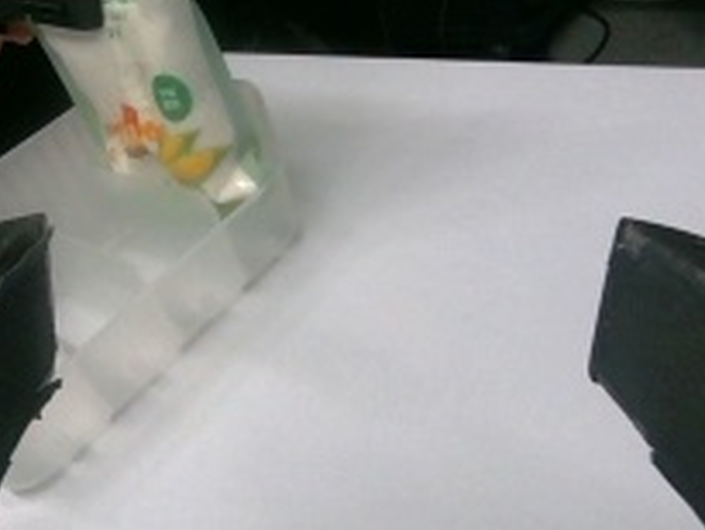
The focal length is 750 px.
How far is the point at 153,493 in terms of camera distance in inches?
12.62

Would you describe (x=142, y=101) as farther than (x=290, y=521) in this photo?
Yes

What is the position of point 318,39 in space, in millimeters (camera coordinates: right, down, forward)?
(-86, -550, 1806)

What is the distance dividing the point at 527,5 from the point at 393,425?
171.8 centimetres

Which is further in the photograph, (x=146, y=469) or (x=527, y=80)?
(x=527, y=80)

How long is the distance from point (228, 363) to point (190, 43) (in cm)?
16.0

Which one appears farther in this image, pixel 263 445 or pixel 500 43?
pixel 500 43

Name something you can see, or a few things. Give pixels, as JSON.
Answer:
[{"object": "container", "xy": [108, 290]}]

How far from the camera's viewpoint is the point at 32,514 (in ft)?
1.07

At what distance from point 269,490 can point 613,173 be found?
24.1 centimetres

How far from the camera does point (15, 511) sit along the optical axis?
0.33 m

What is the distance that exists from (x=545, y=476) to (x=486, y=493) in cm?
2.2

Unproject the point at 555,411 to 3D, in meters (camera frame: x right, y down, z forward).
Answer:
(0.077, 0.056, 0.306)

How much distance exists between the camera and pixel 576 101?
1.540ft

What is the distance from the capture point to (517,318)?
0.35m

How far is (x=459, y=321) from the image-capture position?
354mm

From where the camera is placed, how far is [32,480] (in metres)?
0.33

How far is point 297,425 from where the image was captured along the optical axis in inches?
13.02
